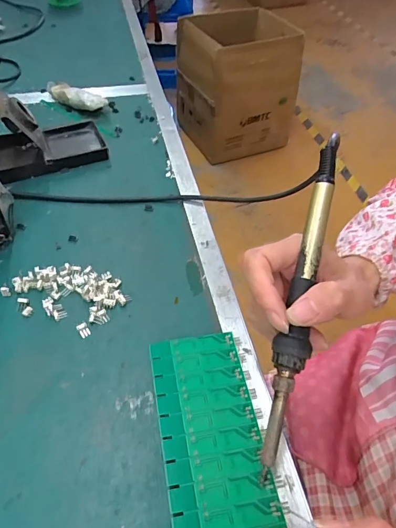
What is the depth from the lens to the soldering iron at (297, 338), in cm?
24.5
